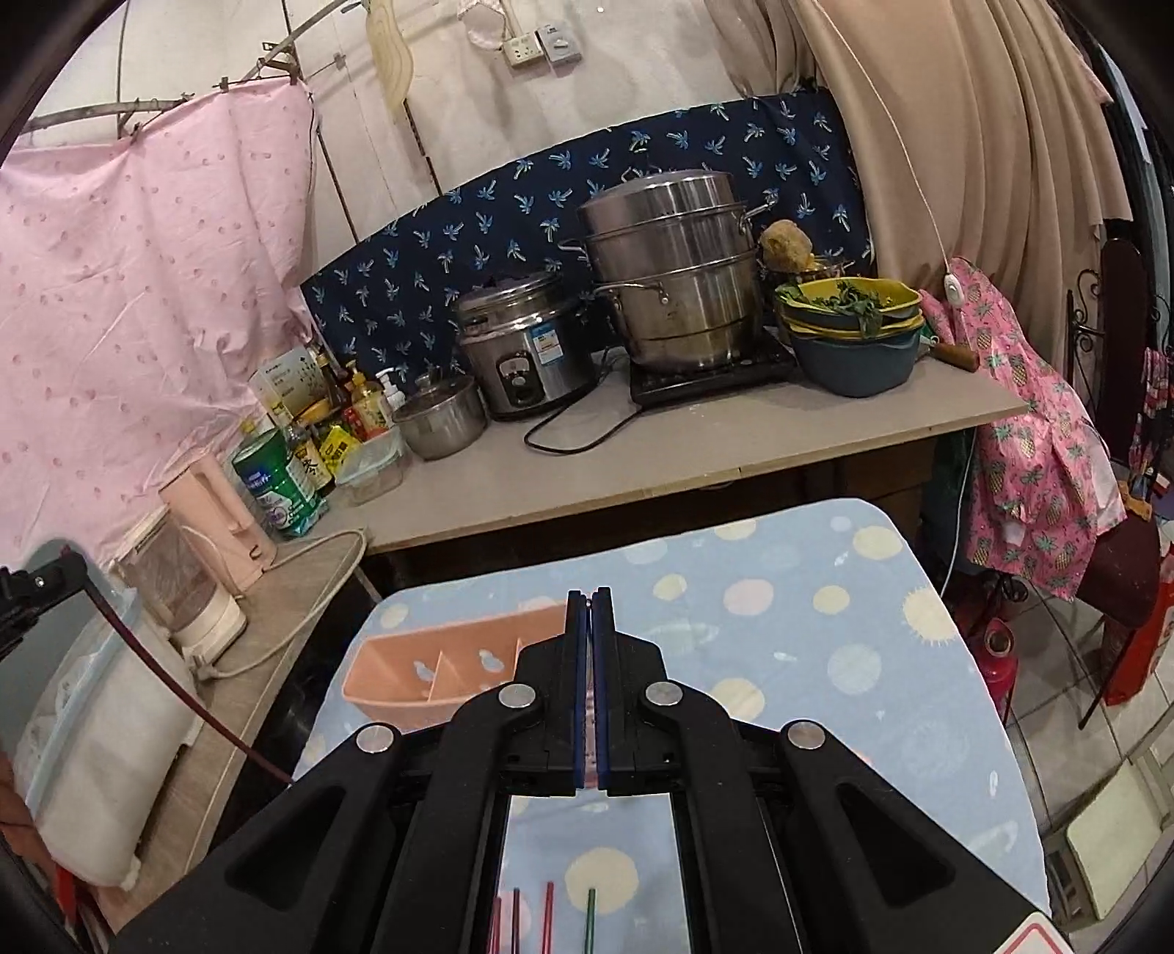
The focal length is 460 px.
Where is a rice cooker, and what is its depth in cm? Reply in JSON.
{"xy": [523, 346], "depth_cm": 80.2}
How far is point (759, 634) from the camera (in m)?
0.38
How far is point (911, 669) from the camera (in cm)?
28.0
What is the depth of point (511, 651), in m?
0.31
